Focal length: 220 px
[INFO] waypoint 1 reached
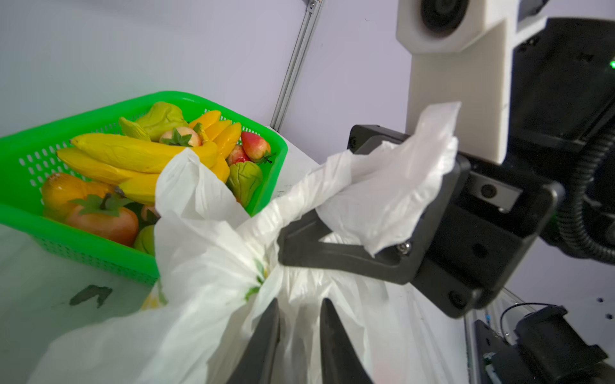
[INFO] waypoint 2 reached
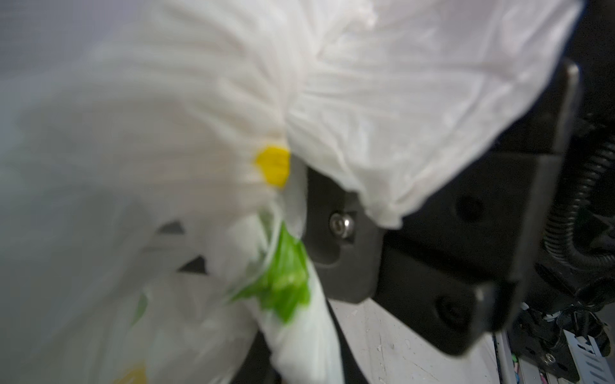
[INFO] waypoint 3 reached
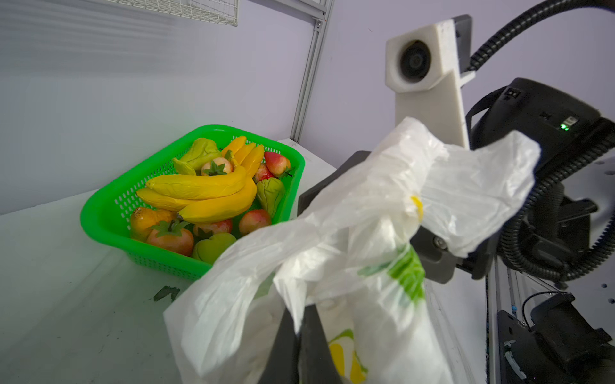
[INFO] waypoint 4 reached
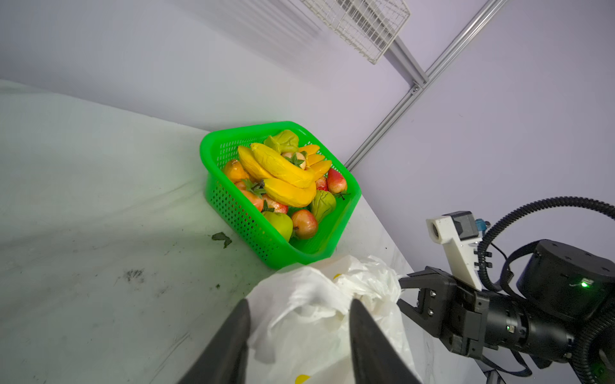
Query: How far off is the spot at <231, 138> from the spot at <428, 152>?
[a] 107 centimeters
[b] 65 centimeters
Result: [b]
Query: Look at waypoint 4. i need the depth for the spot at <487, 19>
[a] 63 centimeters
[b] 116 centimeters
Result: [a]
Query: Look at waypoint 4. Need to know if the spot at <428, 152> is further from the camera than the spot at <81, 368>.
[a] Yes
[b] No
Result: [a]
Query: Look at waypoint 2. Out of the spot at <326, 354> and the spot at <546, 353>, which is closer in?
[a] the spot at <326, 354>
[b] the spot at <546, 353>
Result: [a]
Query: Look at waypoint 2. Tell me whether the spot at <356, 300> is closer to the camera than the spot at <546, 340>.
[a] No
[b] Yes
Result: [b]
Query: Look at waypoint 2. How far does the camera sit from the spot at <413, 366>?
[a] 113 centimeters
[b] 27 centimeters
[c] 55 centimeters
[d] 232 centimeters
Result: [b]
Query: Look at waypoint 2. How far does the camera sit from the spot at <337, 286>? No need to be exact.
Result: 7 centimeters
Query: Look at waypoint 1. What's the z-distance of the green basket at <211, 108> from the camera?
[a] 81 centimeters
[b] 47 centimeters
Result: [b]
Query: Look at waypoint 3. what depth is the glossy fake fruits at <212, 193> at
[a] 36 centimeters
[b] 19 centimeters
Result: [a]
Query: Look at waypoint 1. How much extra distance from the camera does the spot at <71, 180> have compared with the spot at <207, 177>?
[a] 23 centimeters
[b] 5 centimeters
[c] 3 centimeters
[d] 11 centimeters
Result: [d]
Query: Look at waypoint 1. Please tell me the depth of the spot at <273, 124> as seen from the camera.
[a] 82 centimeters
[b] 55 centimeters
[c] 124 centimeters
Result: [a]
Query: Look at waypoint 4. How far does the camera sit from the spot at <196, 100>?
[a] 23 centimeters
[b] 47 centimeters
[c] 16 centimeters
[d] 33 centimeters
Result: [b]
